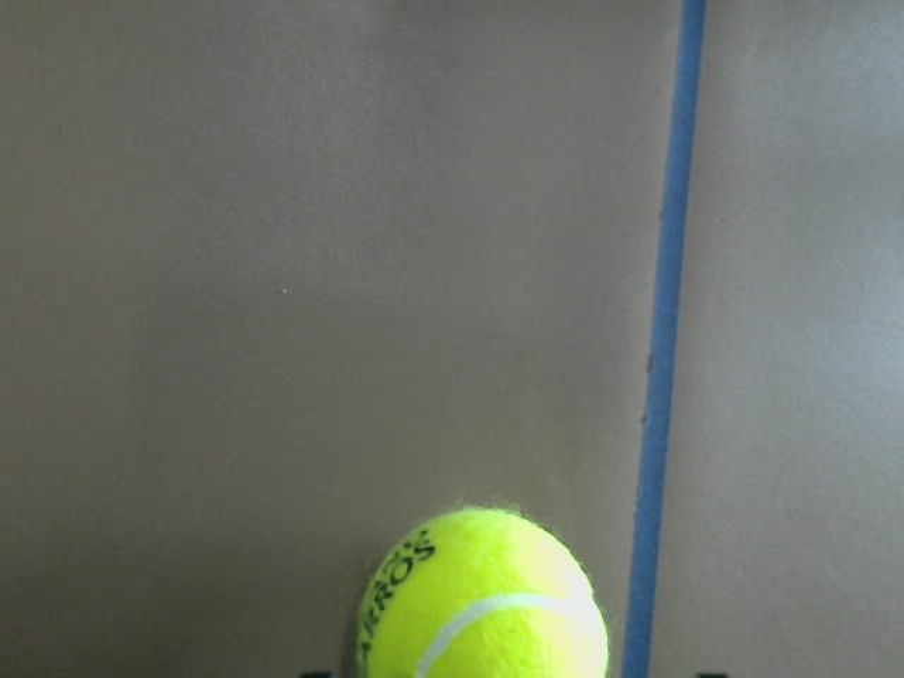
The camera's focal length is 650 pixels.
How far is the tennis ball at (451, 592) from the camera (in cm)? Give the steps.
Physical size ≈ 6.0 cm
Endpoints: (366, 592), (592, 592)
Apparent size = 592 - 366 = 226 px
Distance = focal length · physical size / apparent size = 650 · 6.0 / 226 = 17.3 cm
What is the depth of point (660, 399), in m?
0.242
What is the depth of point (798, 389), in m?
0.256
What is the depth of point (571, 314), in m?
0.237
